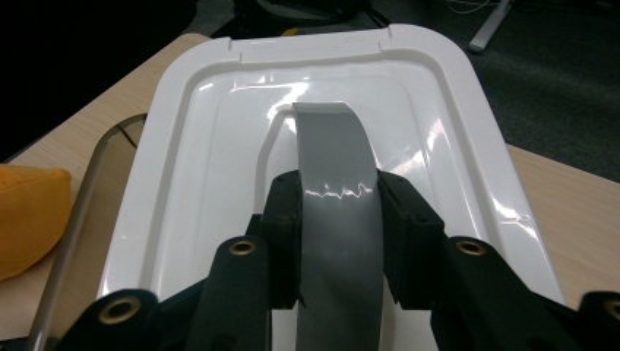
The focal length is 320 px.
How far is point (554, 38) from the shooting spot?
1557mm

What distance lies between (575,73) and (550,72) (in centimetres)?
10.1

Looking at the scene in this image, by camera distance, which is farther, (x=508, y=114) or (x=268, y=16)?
(x=268, y=16)

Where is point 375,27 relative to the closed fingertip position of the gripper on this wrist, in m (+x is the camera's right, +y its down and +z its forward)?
(0.337, -0.787, 1.555)

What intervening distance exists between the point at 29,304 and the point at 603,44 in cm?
219.8

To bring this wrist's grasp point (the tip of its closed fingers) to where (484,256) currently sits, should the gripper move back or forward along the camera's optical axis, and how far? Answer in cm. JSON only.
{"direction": "back", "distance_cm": 4.8}

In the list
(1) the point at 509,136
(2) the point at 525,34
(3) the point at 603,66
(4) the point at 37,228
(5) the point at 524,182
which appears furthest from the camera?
(2) the point at 525,34

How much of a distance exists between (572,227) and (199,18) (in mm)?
1935

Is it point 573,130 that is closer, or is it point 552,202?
point 552,202

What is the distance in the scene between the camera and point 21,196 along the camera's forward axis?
0.916 feet

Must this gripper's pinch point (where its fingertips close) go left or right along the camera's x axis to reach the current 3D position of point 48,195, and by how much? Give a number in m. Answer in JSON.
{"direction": "left", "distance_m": 0.260}

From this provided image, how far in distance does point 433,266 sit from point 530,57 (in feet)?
5.996

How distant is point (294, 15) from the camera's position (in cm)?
172.2

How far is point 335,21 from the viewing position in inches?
66.48

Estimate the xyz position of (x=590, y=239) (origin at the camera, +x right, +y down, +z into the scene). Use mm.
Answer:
(289, 66, 325)

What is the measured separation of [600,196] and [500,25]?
1.653 metres

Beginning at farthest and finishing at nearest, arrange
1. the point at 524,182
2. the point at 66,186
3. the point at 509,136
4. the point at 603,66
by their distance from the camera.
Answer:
the point at 603,66 > the point at 509,136 > the point at 524,182 > the point at 66,186

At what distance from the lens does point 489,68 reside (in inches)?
57.28

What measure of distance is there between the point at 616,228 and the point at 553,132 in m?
1.118

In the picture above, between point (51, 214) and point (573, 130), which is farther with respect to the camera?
point (573, 130)

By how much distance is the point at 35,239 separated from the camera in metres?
0.296

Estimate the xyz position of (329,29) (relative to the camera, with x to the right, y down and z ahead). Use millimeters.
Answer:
(107, -762, 1663)

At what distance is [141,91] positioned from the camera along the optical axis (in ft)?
1.574

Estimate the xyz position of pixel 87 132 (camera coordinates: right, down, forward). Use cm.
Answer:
(-30.8, -5.9, 43.6)

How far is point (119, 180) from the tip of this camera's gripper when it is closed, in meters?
0.225

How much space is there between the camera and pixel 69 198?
33.3 cm

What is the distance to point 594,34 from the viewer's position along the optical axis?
156.5cm
